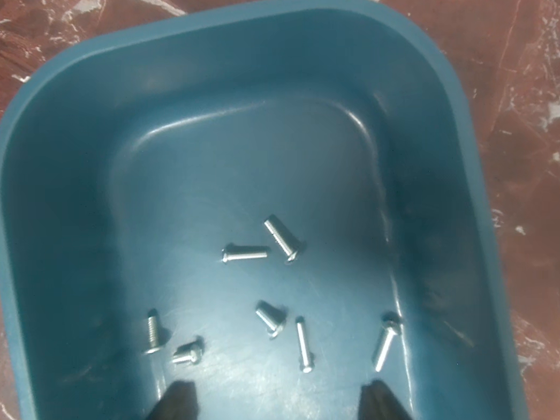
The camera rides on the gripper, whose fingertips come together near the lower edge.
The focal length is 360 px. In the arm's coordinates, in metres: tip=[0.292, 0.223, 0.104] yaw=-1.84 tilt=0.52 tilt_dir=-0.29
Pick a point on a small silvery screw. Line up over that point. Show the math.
Small silvery screw: at (301, 321)
Spot straight below the gripper: (276, 310)
Offset right in the image: about 0.013 m
Offset up in the image: about -0.005 m
Image right, in the arm's axes = (cos(yaw), sin(yaw)) = (cos(-1.84), sin(-1.84)) = (-0.266, -0.964)
Image up, in the arm's axes = (-sin(yaw), cos(yaw)) = (0.964, -0.266)
Move = offset right * image right + offset up * image up = 0.013 * (-0.266, -0.964) + (-0.005) * (0.964, -0.266) = (-0.008, -0.011) m
Target = tip + move = (0.292, 0.223) + (-0.008, -0.011) = (0.284, 0.212) m
Length of the move = sqrt((-0.008)^2 + (-0.011)^2) = 0.014 m
Lined up before moving (within 0.02 m)? 0.014 < 0.02, so yes
